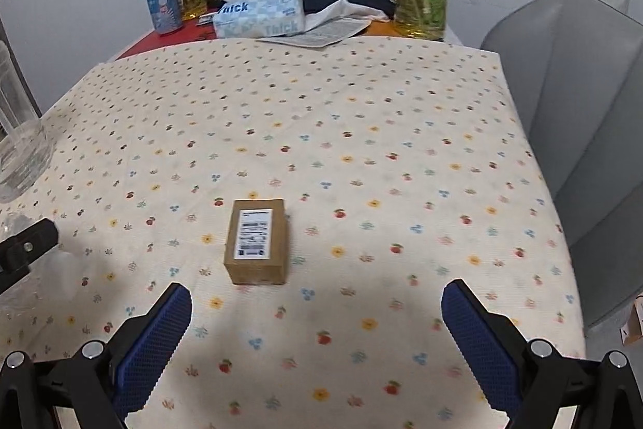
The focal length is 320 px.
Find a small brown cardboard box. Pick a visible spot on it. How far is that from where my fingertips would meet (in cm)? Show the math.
Where the fingertips would meet: at (317, 280), depth ≈ 12.9 cm
Small brown cardboard box: at (256, 259), depth ≈ 16.3 cm
Ahead = object depth − fingertip depth = 16.3 − 12.9 = 3.4 cm
Right of the fingertips ≈ -3.2 cm
Down from the fingertips ≈ -0.1 cm
Distance = √(ahead² + right² + down²) = √(3.4² + (-3.2)² + (-0.1)²) = 4.7 cm
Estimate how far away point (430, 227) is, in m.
0.203
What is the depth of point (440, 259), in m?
0.186
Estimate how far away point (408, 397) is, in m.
0.133
